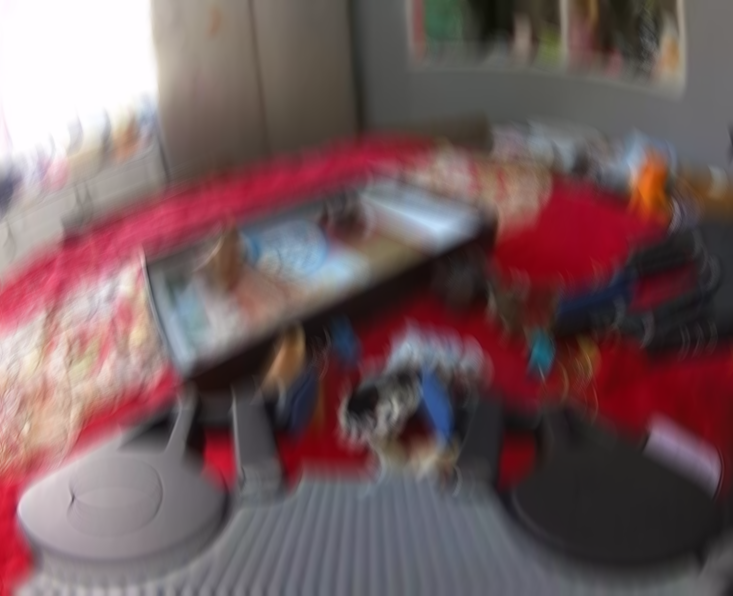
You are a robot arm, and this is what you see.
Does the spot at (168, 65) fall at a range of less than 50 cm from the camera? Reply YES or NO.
NO
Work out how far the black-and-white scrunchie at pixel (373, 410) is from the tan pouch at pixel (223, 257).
The distance is about 22.0 cm.
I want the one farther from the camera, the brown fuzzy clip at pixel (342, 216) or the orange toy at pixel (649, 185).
The more distant is the orange toy.
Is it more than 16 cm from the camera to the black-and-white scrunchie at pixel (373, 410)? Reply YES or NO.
YES
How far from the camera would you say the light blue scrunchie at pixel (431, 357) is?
The camera is 19.8 cm from the light blue scrunchie at pixel (431, 357).
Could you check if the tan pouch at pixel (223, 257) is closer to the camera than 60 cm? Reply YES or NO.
YES
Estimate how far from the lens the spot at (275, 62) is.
About 127.7 cm.
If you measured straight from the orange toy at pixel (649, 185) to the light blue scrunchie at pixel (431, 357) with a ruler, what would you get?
roughly 60.5 cm
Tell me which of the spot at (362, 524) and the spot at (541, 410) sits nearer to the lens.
It looks like the spot at (362, 524) is nearer.
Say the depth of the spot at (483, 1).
Around 211.6 cm.
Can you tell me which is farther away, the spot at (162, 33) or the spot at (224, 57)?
The spot at (224, 57) is more distant.
